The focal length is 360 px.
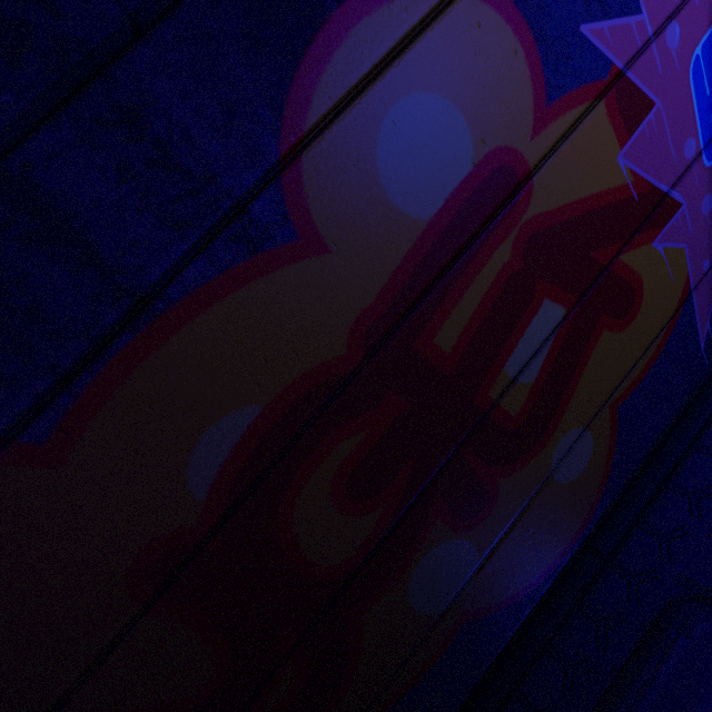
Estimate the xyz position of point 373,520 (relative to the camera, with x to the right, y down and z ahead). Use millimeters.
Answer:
(98, 934, 2025)

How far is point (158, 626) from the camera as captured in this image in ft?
5.45

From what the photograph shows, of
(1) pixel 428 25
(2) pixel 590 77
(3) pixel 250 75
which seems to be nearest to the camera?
(3) pixel 250 75

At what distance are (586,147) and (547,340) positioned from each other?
44.4 inches

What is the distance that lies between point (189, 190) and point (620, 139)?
244 centimetres

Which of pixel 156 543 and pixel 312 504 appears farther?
pixel 312 504

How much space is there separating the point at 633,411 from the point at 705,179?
174 cm

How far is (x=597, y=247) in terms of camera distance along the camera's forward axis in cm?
226

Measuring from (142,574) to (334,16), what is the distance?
2462 millimetres

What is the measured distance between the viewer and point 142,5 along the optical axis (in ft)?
3.52

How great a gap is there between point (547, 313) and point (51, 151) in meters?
2.46

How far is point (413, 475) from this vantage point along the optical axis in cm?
207

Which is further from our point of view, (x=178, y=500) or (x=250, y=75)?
(x=178, y=500)

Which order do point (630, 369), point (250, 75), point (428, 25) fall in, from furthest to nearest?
point (630, 369)
point (428, 25)
point (250, 75)

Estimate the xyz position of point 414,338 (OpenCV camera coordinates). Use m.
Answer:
(0.31, -0.09, 1.87)

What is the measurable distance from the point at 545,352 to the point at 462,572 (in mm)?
1589

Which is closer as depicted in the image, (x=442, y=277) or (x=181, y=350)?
(x=181, y=350)

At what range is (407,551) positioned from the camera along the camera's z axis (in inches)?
86.1

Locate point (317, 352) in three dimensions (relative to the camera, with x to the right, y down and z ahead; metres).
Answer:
(-0.18, -0.02, 1.67)

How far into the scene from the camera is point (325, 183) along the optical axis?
1.52 metres

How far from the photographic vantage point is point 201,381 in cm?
150

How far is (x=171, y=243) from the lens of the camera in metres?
1.35

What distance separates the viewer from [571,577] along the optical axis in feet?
9.49
